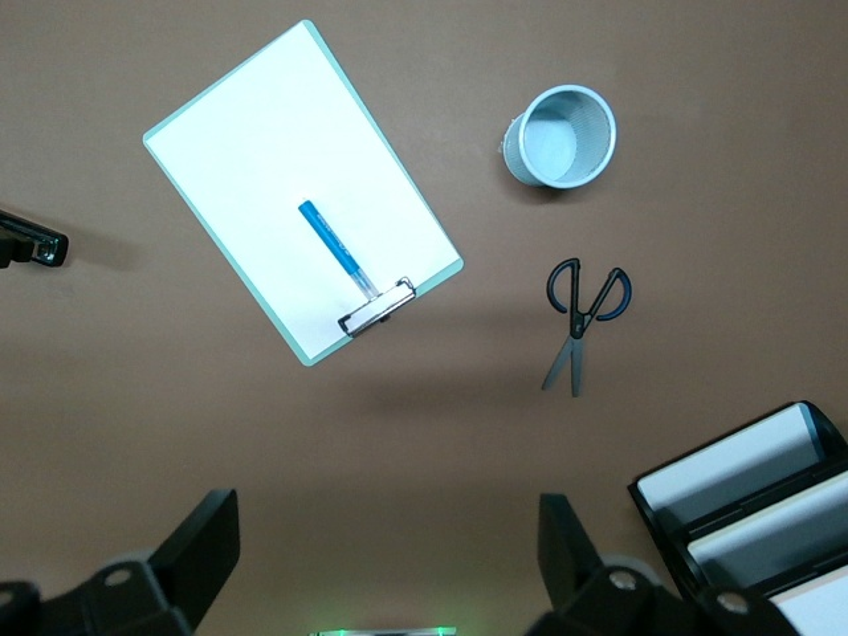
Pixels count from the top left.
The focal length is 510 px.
the blue marker @ [310, 212] horizontal side vs hand: left
Camera frame vertical offset sign from the gripper axis for the blue marker @ [310, 212]: up
fingertip plane to the blue marker @ [310, 212] (cm): 41.1
